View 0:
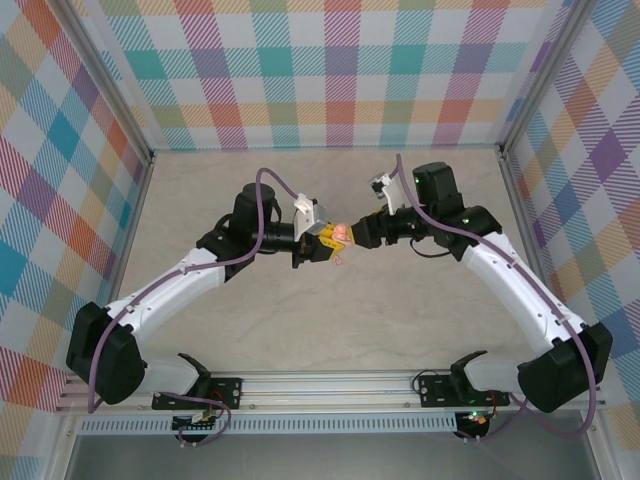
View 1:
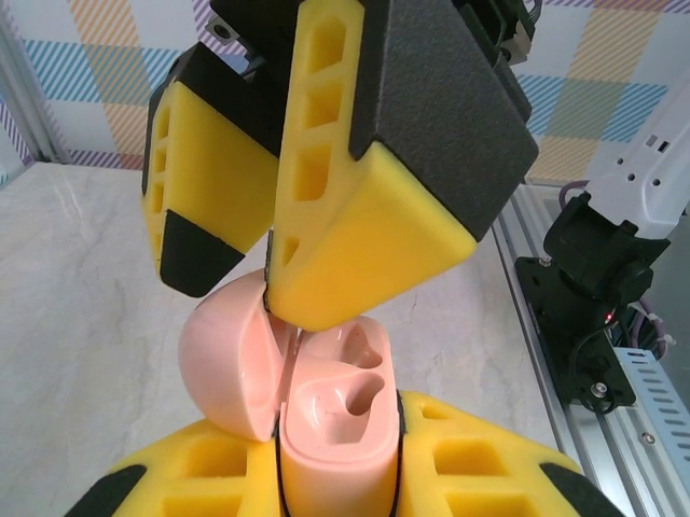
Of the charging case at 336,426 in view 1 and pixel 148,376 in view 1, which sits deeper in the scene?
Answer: pixel 148,376 in view 1
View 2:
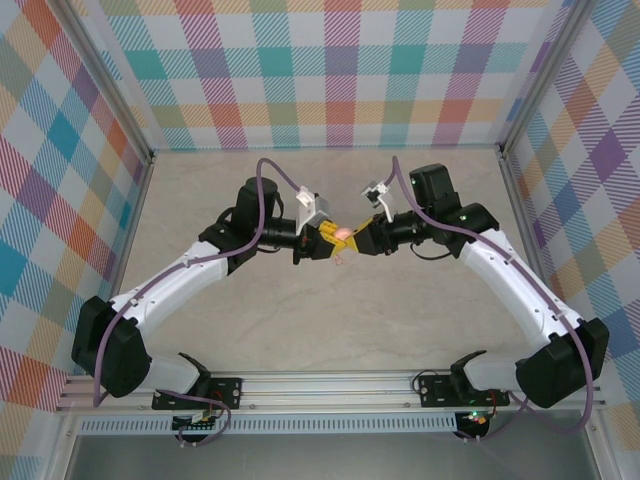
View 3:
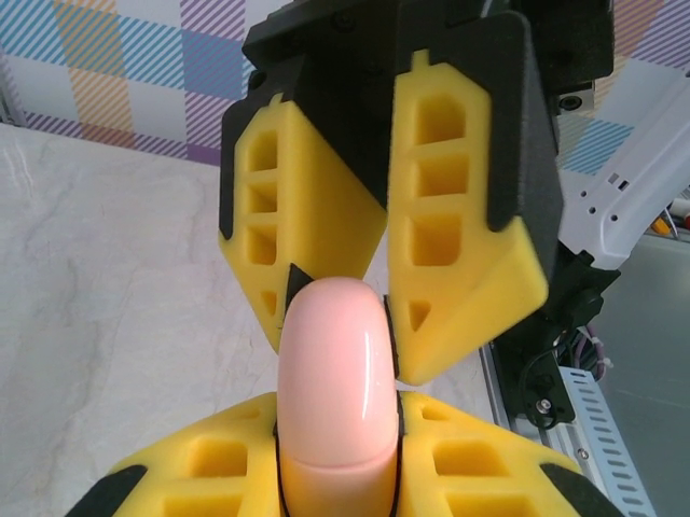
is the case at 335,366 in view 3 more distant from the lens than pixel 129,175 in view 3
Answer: No.
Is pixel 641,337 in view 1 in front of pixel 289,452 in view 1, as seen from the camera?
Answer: No.
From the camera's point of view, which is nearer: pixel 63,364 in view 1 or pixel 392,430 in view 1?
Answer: pixel 392,430 in view 1
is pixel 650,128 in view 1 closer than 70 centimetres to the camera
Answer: Yes.
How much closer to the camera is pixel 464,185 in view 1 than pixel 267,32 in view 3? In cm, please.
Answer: 3.5
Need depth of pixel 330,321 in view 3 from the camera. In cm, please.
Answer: 6.9
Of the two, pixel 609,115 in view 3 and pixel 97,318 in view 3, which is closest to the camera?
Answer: pixel 97,318 in view 3
